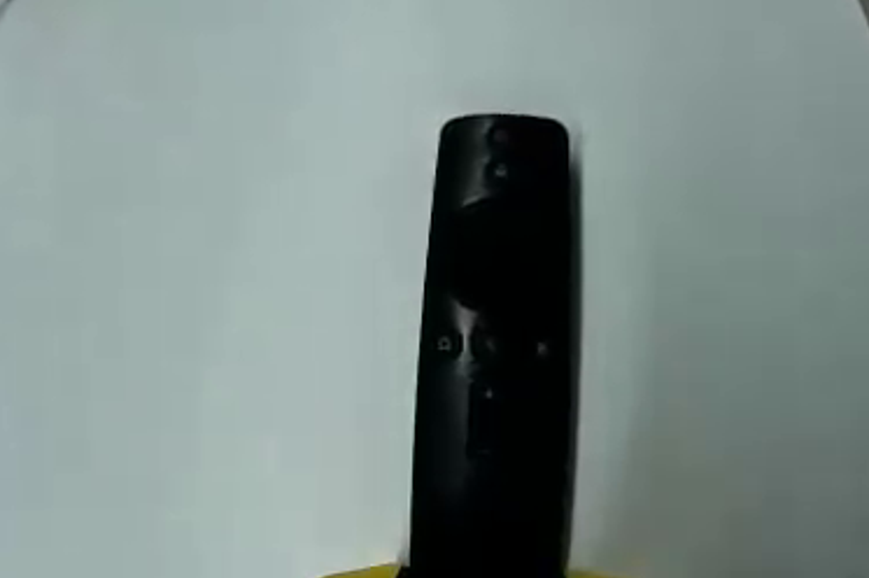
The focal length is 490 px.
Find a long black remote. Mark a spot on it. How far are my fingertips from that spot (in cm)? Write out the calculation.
Where the fingertips would meet: pixel (479, 514), depth ≈ 12.4 cm
Long black remote: pixel (492, 443), depth ≈ 10.5 cm
Ahead = object depth − fingertip depth = 10.5 − 12.4 = -1.9 cm
Right of the fingertips ≈ 0.3 cm
Down from the fingertips ≈ -2.4 cm
Straight-line distance = √(ahead² + right² + down²) = √((-1.9)² + 0.3² + (-2.4)²) = 3.1 cm
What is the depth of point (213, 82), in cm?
15.6
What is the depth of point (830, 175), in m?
0.14
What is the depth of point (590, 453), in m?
0.13
